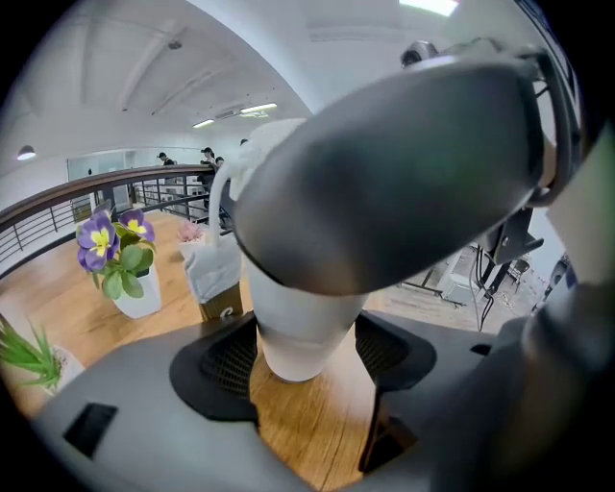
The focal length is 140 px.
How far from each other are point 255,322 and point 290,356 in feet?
0.106

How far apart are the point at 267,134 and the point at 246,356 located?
0.103 meters

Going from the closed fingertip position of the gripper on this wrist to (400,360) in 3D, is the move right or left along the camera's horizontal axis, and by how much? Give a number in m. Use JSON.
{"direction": "right", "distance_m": 0.029}

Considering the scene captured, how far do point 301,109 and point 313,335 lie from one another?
9.895 feet

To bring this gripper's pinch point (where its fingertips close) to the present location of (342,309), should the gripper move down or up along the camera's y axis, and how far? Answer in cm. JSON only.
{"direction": "up", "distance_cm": 2.6}

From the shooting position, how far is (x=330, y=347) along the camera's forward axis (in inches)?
3.01

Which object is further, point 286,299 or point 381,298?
point 381,298

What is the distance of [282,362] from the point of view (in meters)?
0.086

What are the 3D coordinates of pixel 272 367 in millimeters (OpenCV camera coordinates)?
(-29, 104, 98)

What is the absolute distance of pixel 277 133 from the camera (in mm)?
38

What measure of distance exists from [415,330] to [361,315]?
0.030 metres

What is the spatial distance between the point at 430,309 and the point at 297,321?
1.839 meters

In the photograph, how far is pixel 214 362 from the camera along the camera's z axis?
4.0cm

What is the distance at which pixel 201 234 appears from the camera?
0.278 meters

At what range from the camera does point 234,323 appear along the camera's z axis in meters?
0.063

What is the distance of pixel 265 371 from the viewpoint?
0.117 meters

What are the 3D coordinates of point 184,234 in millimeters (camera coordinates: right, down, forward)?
(-244, -18, 238)

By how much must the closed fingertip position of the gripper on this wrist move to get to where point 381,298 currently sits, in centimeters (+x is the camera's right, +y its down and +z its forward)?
(12.9, 4.8, 13.2)

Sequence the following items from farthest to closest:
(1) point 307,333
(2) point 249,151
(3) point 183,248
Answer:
(3) point 183,248 > (1) point 307,333 > (2) point 249,151

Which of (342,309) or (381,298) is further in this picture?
(381,298)

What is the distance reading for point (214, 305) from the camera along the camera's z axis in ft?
0.206

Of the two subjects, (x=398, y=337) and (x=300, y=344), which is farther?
(x=300, y=344)

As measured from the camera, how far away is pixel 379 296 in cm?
24.7

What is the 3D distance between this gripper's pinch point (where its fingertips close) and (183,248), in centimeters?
29.3

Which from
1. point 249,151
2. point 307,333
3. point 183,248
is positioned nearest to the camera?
point 249,151

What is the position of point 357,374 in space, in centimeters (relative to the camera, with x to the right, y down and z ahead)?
(5.6, 14.4, 12.3)

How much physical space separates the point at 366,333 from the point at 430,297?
6.582ft
